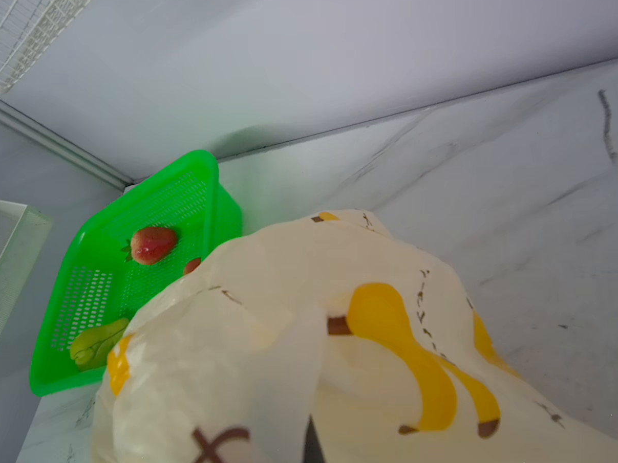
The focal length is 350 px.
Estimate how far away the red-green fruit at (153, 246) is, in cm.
55.2
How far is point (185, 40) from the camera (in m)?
0.423
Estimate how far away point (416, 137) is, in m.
0.390
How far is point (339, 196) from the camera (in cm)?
42.0
